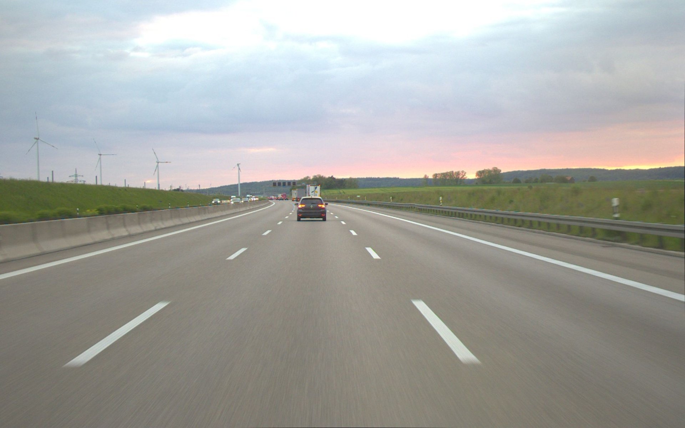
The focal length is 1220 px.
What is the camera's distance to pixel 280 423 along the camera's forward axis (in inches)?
314

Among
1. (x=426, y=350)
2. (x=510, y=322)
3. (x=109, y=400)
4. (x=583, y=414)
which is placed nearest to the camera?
(x=583, y=414)

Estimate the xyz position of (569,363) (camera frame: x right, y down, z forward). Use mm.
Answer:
(2021, 1354, 10794)

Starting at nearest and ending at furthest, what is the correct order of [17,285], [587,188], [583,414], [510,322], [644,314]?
1. [583,414]
2. [510,322]
3. [644,314]
4. [17,285]
5. [587,188]

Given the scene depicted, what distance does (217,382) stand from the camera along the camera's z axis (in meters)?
9.73

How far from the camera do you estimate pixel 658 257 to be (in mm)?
27886

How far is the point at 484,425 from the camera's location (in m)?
7.95

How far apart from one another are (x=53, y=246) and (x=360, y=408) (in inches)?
906

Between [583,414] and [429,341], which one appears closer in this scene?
[583,414]

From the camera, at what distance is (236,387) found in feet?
31.2

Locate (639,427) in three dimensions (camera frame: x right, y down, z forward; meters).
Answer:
(1.93, 1.39, 7.86)

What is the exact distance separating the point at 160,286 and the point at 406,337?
7.52m

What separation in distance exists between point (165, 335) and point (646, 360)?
4.96 meters

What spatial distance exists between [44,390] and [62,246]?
22.6 meters

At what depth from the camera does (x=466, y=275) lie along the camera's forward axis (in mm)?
22062

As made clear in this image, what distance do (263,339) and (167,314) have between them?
2816mm

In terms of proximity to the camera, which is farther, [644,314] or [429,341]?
[644,314]

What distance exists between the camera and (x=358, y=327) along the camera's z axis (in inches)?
534

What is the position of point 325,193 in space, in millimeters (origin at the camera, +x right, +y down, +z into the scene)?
(-854, -901, 69912)

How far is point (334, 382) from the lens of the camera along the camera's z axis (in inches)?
381

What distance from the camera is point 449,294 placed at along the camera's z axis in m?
17.9

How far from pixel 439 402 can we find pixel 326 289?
9.97 m

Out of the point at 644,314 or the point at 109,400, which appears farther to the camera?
the point at 644,314
